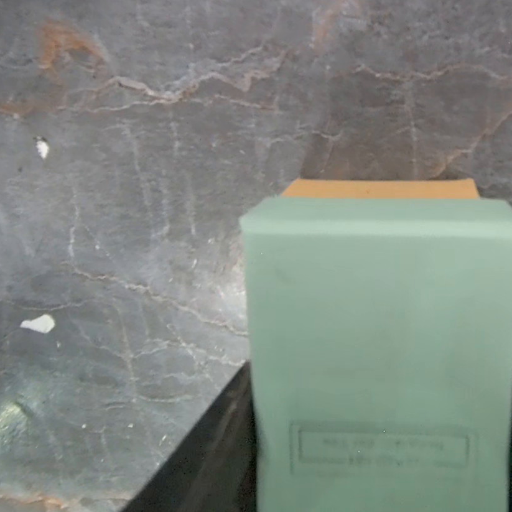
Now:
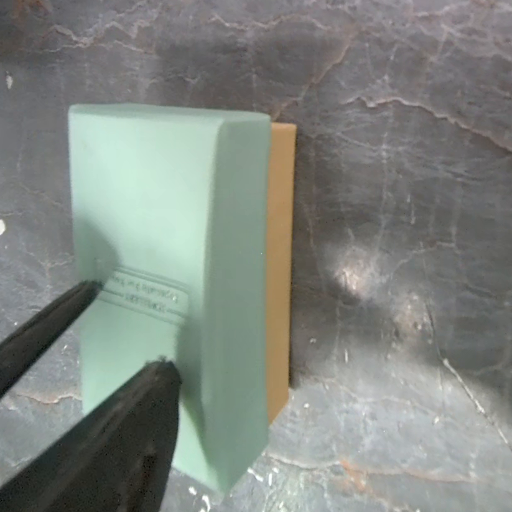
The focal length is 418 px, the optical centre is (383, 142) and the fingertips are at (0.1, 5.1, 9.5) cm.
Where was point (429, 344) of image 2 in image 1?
out of view
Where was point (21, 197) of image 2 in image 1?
[78, 285]
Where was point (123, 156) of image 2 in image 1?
[346, 282]
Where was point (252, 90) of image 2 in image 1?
[412, 144]
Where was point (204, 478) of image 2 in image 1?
out of view
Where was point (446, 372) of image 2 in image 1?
out of view
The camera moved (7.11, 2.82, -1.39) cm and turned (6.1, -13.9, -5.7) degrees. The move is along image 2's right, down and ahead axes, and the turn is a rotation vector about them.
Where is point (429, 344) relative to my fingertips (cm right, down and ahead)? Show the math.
In image 1: out of view, so can't triangulate
Estimated depth: about 10.9 cm
Right of the camera: about 1.2 cm
Down from the camera: about 4.9 cm
Offset = (right, down, depth) - fingertips = (1.2, 4.9, 10.9) - (0.1, 5.1, 9.5) = (1.1, -0.2, 1.4) cm
If I closed now, would that point be between the fingertips? maybe
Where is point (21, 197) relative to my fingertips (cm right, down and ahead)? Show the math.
In image 1: (78, 285)
Lens distortion: small
With the camera's turn undone = (78, 285) rotated by (-6.1, 13.9, 5.7) degrees = (192, 290)
Shift in x = 192 - 21 = 171 px
Pixels from centre = 192 - 383 = -191 px
Depth = (focal length * move right - pixels from centre * move ahead) / shift = (418 * 7.11 - (-191) * (-1.39)) / 171 = (2971.98 - 265.49) / 171 = 2706.49 / 171 = 15.8 cm
Right of the camera: about -13.7 cm
Down from the camera: about 1.9 cm
Offset = (right, down, depth) - fingertips = (-13.7, 1.9, 15.8) - (0.1, 5.1, 9.5) = (-13.8, -3.2, 6.3) cm
If I closed now, would that point be between the fingertips? no
